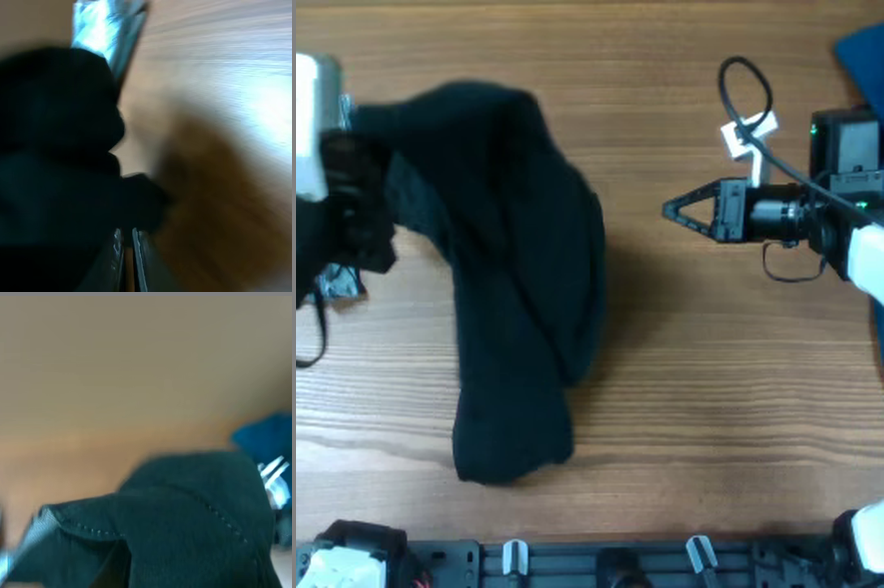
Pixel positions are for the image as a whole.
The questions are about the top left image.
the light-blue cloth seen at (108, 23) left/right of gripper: Left.
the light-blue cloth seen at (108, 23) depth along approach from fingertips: 0.433 m.
